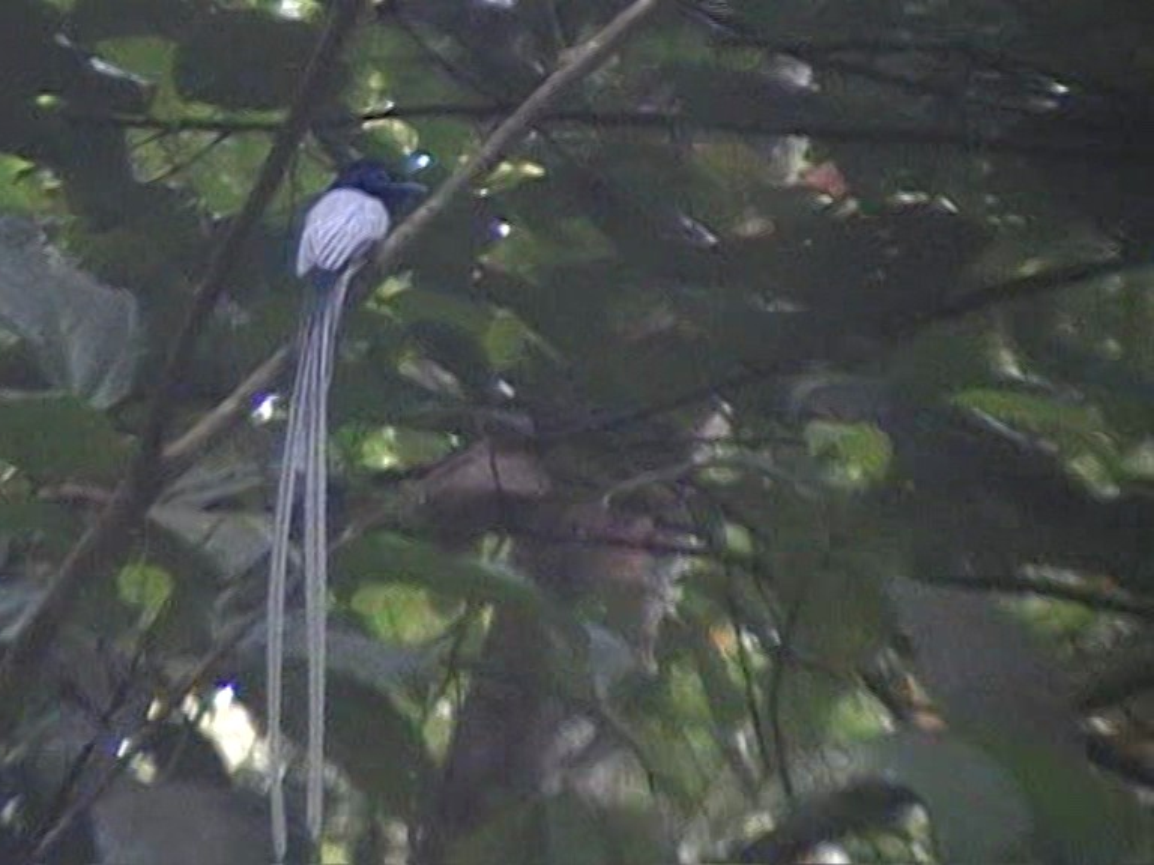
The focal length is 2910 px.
distance camera to the tree branch located at (863, 352) (m) ... 1.62
